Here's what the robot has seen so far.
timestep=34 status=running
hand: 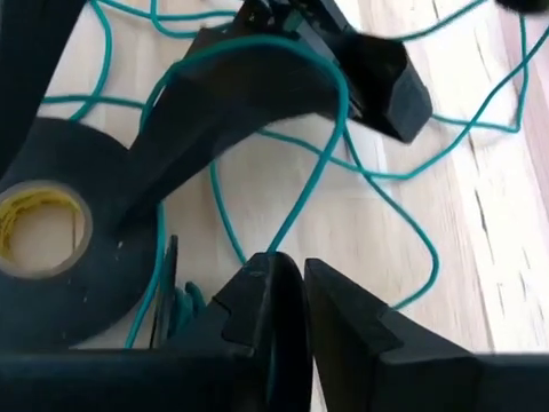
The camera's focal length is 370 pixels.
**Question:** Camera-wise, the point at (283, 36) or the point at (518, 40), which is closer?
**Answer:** The point at (283, 36) is closer to the camera.

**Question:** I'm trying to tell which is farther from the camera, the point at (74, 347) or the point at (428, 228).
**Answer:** The point at (428, 228) is farther.

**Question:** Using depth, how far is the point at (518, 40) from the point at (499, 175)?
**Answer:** Roughly 9.8 cm in a straight line.

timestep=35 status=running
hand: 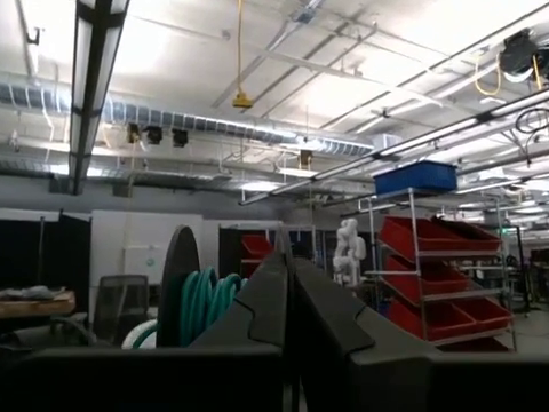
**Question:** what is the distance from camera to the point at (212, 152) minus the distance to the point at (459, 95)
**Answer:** Around 97.3 cm, I think.

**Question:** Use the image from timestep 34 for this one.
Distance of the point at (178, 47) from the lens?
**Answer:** Close to 16.2 cm.

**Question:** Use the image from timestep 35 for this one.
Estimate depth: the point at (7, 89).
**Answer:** Close to 302.2 cm.

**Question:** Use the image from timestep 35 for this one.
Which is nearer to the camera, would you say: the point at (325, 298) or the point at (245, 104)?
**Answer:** The point at (325, 298) is in front.

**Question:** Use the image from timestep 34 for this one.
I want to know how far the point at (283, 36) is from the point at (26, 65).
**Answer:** Approximately 6.6 cm.

